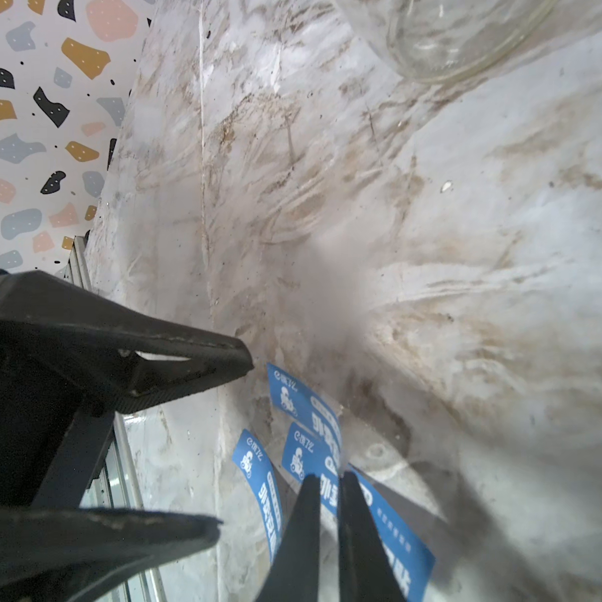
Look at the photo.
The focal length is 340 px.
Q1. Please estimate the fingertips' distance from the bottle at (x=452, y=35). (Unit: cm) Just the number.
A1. 15.1

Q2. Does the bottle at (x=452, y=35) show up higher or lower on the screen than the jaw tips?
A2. Higher

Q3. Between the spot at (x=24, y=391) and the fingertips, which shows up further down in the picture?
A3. The fingertips

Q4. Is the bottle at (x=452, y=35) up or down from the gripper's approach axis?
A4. up

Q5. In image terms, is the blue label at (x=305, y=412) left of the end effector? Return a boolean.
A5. True

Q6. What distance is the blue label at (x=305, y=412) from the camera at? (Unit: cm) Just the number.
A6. 14.7

